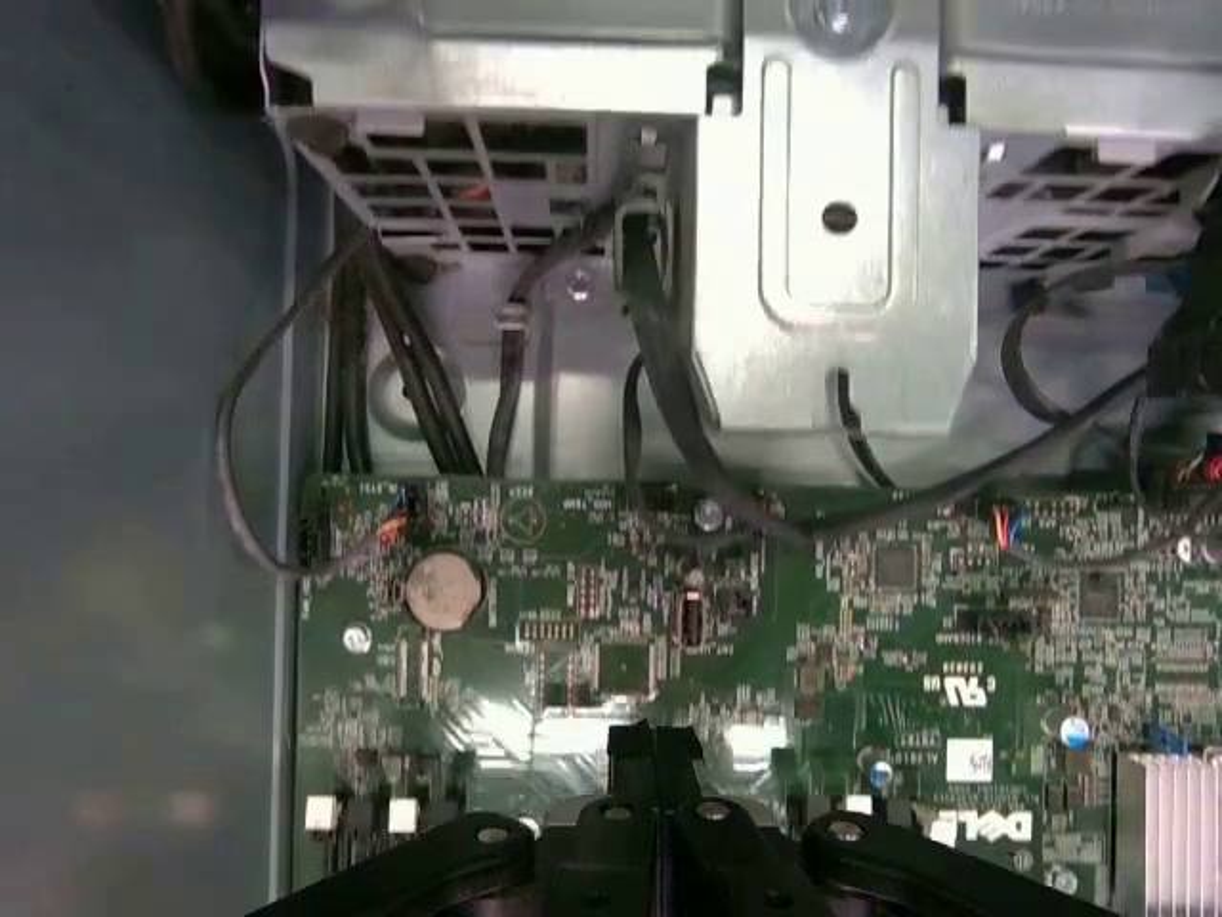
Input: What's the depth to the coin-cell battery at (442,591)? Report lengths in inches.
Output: 7.9 inches
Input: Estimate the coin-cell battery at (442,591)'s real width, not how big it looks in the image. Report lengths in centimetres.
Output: 2.0 centimetres
